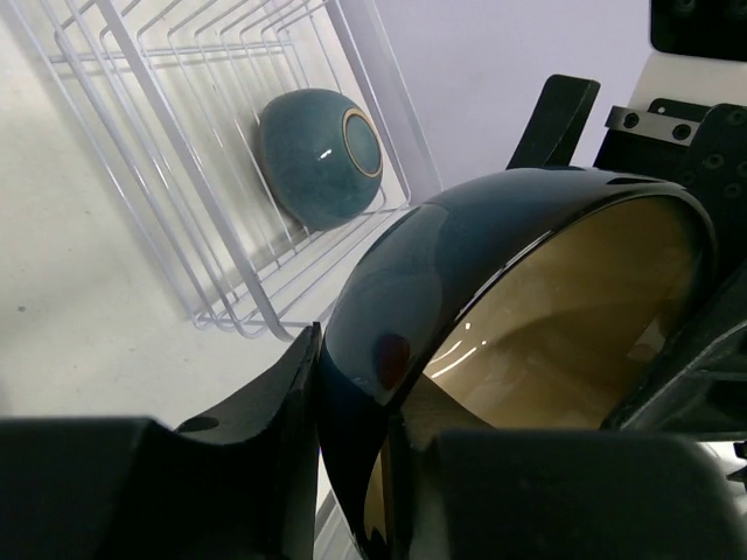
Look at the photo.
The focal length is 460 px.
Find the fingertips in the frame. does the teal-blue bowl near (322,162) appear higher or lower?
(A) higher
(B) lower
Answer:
A
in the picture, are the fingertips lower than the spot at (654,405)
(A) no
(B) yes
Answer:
A
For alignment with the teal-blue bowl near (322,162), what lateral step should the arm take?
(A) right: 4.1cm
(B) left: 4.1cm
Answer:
B
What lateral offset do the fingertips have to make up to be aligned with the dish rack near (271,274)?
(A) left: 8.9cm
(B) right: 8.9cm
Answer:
A
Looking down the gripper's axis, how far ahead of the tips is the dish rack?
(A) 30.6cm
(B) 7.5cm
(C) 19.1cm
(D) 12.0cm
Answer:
C
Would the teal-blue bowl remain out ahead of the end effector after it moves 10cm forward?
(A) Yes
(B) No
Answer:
A
